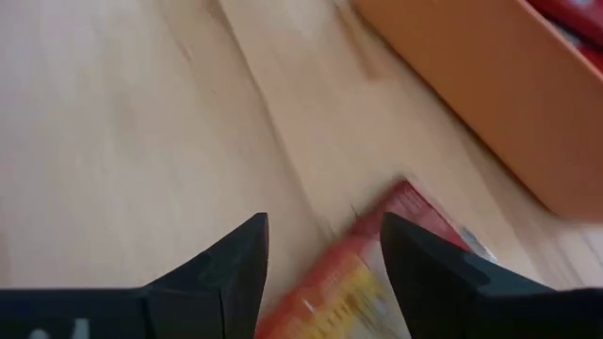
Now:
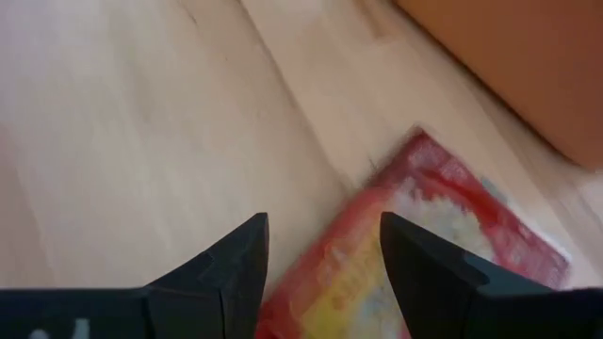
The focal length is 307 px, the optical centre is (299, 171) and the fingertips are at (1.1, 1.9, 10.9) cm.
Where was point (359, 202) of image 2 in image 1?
[338, 249]
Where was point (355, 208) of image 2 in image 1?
[334, 254]
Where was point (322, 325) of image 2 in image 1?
out of view
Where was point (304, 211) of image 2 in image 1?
[282, 253]
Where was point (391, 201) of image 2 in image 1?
[369, 250]
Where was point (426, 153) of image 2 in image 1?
[407, 202]
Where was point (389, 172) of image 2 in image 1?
[370, 220]
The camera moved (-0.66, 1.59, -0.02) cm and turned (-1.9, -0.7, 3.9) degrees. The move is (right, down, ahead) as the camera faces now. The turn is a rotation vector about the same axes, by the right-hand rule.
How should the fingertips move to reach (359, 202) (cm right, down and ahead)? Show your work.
Match in image 1: (338, 249)
Lens distortion: small
With the camera's turn undone = (338, 249) rotated by (1.9, 0.7, -3.9) degrees = (346, 235)
Shift in y = 235 - 202 = 33 px
Pixels from centre = 235 - 171 = 64 px
Depth = (focal length * move down - pixels from centre * move ahead) / shift = (307 * 1.59 - 64 * (-0.02)) / 33 = (488.13 - (-1.28)) / 33 = 489.41 / 33 = 14.8 cm
Right of the camera = (x - centre x) * depth / focal length = (359 - 299) * 14.8 / 307 = 2.9 cm
Down from the camera = (y - centre y) * depth / focal length = (202 - 171) * 14.8 / 307 = 1.5 cm
Offset = (right, down, depth) - fingertips = (2.9, 1.5, 14.8) - (1.1, 1.9, 10.9) = (1.8, -0.4, 3.9) cm
Would the fingertips close on that exact spot? no
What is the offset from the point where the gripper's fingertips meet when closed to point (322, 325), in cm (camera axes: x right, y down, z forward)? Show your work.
Match in image 1: out of view, so can't triangulate
Depth ≈ 11.2 cm
Right of the camera = (x - centre x) * depth / focal length = (322 - 299) * 11.2 / 307 = 0.8 cm
Down from the camera = (y - centre y) * depth / focal length = (325 - 171) * 11.2 / 307 = 5.6 cm
Offset = (right, down, depth) - fingertips = (0.8, 5.6, 11.2) - (1.1, 1.9, 10.9) = (-0.3, 3.7, 0.3) cm
Would the fingertips close on that exact spot? no
